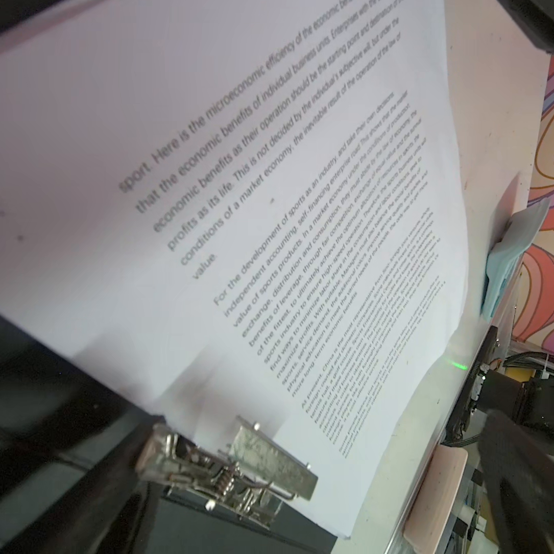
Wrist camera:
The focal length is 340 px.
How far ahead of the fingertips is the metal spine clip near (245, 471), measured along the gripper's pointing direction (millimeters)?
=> 23 millimeters
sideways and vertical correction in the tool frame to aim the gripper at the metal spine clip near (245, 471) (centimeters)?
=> 2.8 centimeters to the left and 5.0 centimeters down
